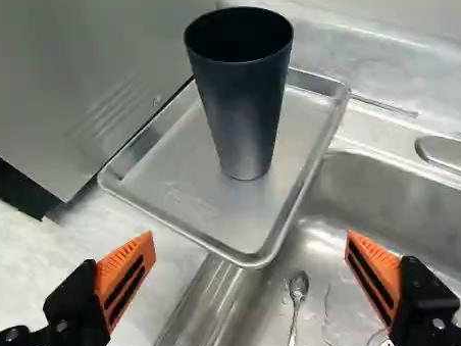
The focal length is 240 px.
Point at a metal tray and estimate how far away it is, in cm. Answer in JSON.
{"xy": [167, 174], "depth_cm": 31.5}
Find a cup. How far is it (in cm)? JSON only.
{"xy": [240, 44], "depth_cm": 23.6}
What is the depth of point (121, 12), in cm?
23.4
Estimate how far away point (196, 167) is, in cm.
32.3
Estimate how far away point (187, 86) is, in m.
0.38
